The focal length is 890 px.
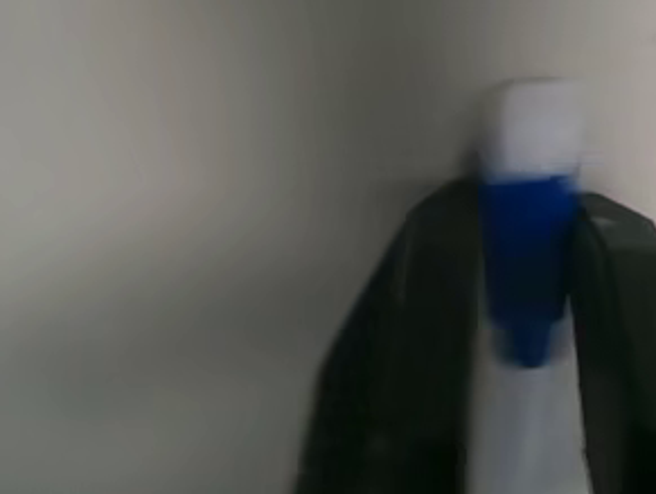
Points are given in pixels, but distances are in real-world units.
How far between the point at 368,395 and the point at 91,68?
50 mm

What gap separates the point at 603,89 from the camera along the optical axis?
0.343 ft

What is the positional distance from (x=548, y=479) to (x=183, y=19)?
97mm

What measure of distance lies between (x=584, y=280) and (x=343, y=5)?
43mm

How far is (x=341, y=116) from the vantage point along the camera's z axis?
0.108 metres

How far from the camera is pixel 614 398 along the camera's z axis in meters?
0.089

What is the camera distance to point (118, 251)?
0.395 ft

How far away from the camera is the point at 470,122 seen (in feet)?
0.354

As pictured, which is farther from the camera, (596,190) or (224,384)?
(224,384)

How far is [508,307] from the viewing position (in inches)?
4.74

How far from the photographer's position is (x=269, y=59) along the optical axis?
103 millimetres

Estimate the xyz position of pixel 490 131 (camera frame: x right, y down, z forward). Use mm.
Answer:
(20, -14, 109)

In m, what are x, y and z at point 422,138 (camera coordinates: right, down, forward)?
(0.012, -0.013, 0.109)

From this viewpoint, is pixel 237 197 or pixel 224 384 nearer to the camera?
pixel 237 197

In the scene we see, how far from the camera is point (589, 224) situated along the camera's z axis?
0.361 ft

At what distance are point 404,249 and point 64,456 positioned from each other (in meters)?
0.070

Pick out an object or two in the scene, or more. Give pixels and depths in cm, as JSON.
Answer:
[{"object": "blue-tipped pen", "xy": [526, 199], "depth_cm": 11.2}]
